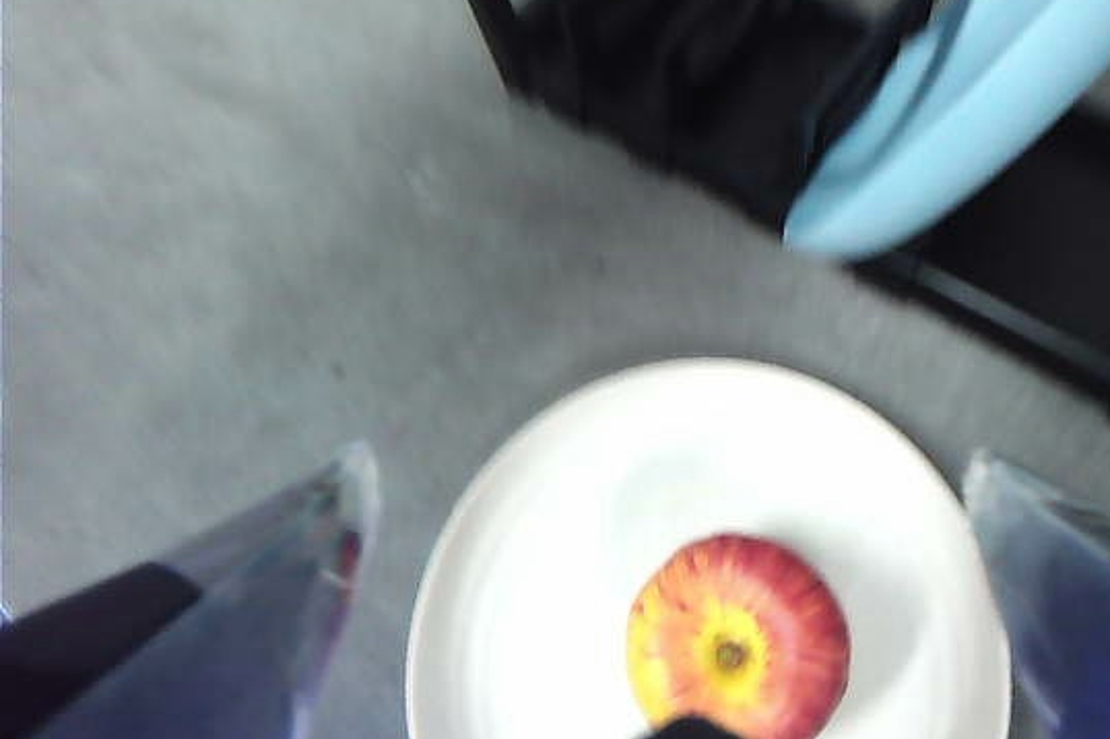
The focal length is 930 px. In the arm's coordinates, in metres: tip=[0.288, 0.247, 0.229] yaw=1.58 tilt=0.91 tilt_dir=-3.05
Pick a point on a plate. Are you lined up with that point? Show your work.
Plate: at (539, 614)
Where the gripper would land if lowered straight down: (720, 667)
Gap right in the image ≈ -0.068 m
Gap up in the image ≈ 0.028 m
Image right, in the arm's axes = (cos(yaw), sin(yaw)) = (cos(1.58), sin(1.58)) = (-0.009, 1.000)
Image up, in the arm's axes = (-sin(yaw), cos(yaw)) = (-1.000, -0.009)
Move = gap right · image right + gap up · image up = -0.068 · (-0.009, 1.000) + 0.028 · (-1.000, -0.009) = (-0.027, -0.068) m
New position = tip + move = (0.288, 0.247) + (-0.027, -0.068) = (0.261, 0.179) m
Length of the move = √((-0.027)² + (-0.068)²) = 0.073 m
Lined up (within 0.02 m)? 0.073 ≥ 0.02, so no
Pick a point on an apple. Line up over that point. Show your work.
Apple: at (737, 643)
Where the gripper would land if lowered straight down: (720, 667)
Gap right in the image ≈ 0.005 m
Gap up in the image ≈ 0.007 m
Image right, in the arm's axes = (cos(yaw), sin(yaw)) = (cos(1.58), sin(1.58)) = (-0.009, 1.000)
Image up, in the arm's axes = (-sin(yaw), cos(yaw)) = (-1.000, -0.009)
Move = gap right · image right + gap up · image up = 0.005 · (-0.009, 1.000) + 0.007 · (-1.000, -0.009) = (-0.007, 0.005) m
New position = tip + move = (0.288, 0.247) + (-0.007, 0.005) = (0.281, 0.252) m
Length of the move = √((-0.007)² + 0.005²) = 0.009 m
Already lined up (within 0.02 m)? 0.009 < 0.02, so yes
